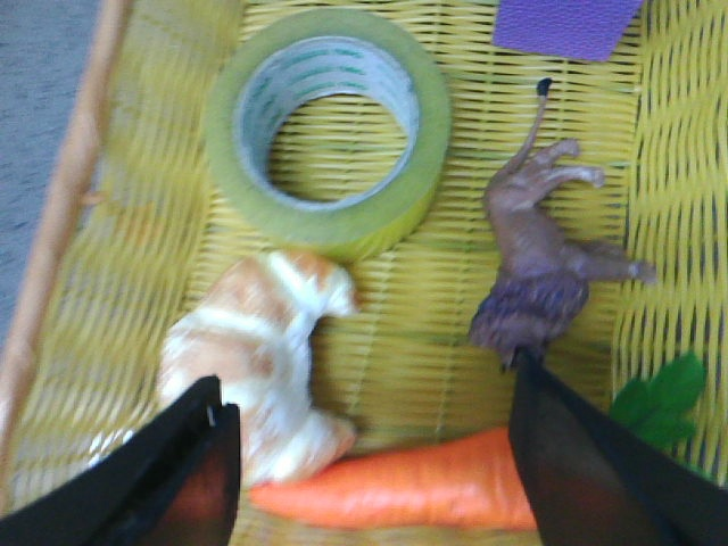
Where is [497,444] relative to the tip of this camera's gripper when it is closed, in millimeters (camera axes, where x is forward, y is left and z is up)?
(112, -53, -43)

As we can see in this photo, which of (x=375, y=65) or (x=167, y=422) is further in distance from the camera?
(x=375, y=65)

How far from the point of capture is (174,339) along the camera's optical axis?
23.3 cm

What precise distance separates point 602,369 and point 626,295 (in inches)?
1.44

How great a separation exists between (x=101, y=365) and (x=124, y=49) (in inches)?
5.80

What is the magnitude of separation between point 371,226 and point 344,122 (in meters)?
0.095

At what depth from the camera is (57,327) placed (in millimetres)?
234

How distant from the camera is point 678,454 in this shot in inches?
8.64

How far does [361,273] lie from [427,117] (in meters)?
0.083

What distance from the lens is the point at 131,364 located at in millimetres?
259

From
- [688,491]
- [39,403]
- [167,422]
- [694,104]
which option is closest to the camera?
[688,491]

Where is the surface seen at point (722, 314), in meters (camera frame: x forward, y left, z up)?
(0.225, -0.144, -0.022)

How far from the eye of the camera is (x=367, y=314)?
27.7 centimetres

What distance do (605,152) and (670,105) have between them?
3.5 cm

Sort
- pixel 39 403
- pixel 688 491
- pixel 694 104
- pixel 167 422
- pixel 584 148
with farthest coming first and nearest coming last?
1. pixel 584 148
2. pixel 694 104
3. pixel 39 403
4. pixel 167 422
5. pixel 688 491

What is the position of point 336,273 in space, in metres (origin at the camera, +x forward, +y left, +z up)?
(0.255, 0.011, -0.006)

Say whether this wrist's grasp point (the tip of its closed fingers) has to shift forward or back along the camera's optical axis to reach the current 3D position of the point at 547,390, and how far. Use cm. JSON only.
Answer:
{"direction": "back", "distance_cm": 1.7}

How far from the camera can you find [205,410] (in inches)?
3.83

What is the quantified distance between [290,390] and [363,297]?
6.5 cm

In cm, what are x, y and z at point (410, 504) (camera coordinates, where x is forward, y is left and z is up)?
(22.6, -2.0, -9.8)

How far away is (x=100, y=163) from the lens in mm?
257

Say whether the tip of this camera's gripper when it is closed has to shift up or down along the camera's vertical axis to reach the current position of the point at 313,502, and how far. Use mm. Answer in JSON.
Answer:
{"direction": "down", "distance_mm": 68}

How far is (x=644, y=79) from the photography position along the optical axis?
0.290 meters

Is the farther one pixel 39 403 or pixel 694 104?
pixel 694 104

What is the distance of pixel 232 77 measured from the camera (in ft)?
0.848

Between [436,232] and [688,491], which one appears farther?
[436,232]

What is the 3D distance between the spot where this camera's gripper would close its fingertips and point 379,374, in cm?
15.5
